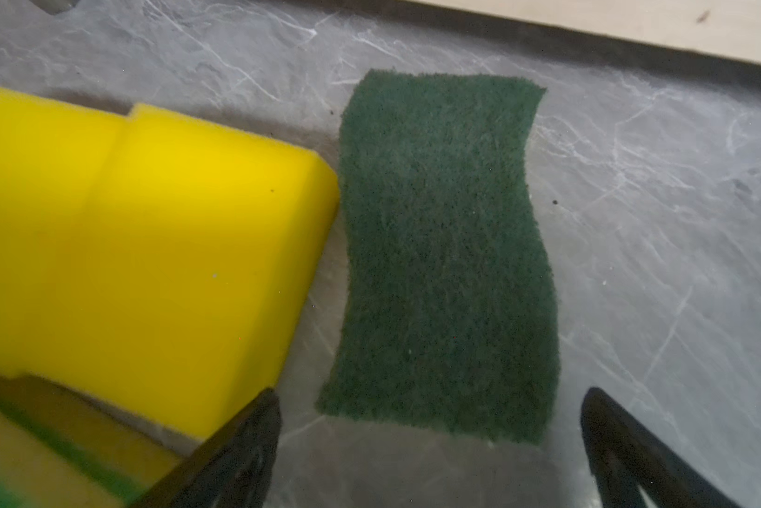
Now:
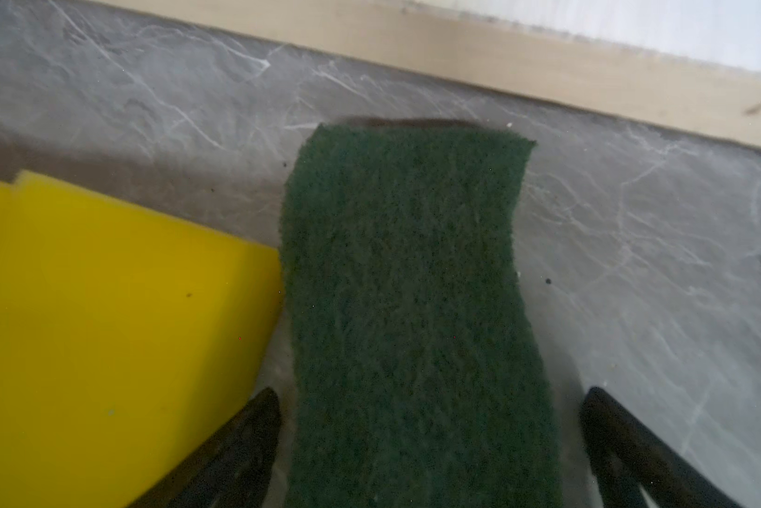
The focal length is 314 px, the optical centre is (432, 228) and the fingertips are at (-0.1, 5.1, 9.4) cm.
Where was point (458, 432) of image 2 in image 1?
[477, 305]
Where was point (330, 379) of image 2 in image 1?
[376, 260]
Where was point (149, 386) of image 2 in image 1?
[243, 256]
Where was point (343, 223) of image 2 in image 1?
[389, 145]
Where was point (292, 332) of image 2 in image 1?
[347, 224]
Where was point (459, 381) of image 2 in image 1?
[479, 266]
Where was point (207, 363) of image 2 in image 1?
[286, 242]
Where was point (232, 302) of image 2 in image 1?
[303, 198]
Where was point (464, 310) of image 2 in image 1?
[485, 213]
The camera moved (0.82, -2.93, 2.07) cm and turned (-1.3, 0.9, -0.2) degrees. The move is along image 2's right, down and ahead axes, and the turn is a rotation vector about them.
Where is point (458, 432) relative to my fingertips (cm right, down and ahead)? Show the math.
In image 1: (477, 305)
Lens distortion: small
Corrected for the turn = (477, 305) rotated by (1.3, -0.9, 0.2) degrees = (471, 297)
Shift in y = 297 − 432 = -135 px
Pixels from centre = 297 − 228 = 69 px
Depth = (focal length × move down − pixels from centre × move ahead) / shift = (314 × (-2.93) − 69 × 2.07) / (-135) = (-920.02 − 142.83) / (-135) = -1062.85 / (-135) = 7.9 cm
Right of the camera ≈ 0.7 cm
Down from the camera ≈ 4.8 cm
Offset = (right, down, depth) − fingertips = (0.7, 4.8, 7.9) − (-0.1, 5.1, 9.4) = (0.8, -0.3, -1.5) cm
Between the fingers? yes
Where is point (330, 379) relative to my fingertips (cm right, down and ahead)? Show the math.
In image 1: (376, 260)
Lens distortion: small
Corrected for the turn = (376, 260) rotated by (1.3, -0.9, 0.2) degrees = (371, 253)
Shift in y = 253 − 379 = -126 px
Pixels from centre = 253 − 228 = 25 px
Depth = (focal length × move down − pixels from centre × move ahead) / shift = (314 × (-2.93) − 25 × 2.07) / (-126) = (-920.02 − 51.75) / (-126) = -971.77 / (-126) = 7.7 cm
Right of the camera ≈ -2.5 cm
Down from the camera ≈ 3.5 cm
Offset = (right, down, depth) − fingertips = (-2.5, 3.5, 7.7) − (-0.1, 5.1, 9.4) = (-2.4, -1.6, -1.7) cm
Between the fingers? no
